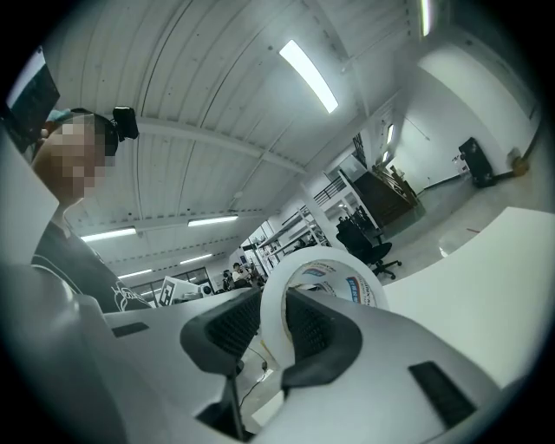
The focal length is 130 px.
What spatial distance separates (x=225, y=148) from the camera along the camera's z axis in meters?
1.597

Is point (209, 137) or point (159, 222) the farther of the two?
point (159, 222)

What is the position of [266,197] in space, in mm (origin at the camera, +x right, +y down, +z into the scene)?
(-277, -675, 3355)

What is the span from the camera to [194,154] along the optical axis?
1.419 metres

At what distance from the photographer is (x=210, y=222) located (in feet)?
7.718

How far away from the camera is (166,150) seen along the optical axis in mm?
1145

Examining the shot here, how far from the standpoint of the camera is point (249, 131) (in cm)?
154.0

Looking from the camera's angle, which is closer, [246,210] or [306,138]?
[306,138]

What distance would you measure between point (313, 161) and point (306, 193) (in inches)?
30.41

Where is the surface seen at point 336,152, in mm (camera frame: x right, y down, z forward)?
(1264, -1532, 2484)

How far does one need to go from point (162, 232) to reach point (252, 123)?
2.706 meters

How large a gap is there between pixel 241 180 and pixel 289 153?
104.6 centimetres

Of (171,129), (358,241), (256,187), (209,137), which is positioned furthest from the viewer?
(256,187)

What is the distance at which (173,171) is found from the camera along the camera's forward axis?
4.645ft

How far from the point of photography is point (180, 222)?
7.051ft

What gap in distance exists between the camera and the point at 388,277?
1.420 m

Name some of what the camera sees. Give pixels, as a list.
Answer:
- white roll (325, 277)

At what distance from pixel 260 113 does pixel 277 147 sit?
0.734 metres
